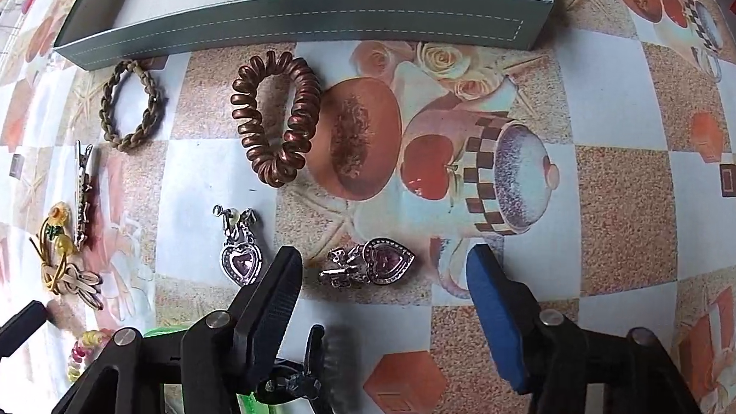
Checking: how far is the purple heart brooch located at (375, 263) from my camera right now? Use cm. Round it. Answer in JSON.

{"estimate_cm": 12}

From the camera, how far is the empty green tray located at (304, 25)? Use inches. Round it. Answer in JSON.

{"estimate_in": 5}

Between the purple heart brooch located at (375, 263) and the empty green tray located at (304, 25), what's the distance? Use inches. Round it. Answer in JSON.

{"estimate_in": 4}

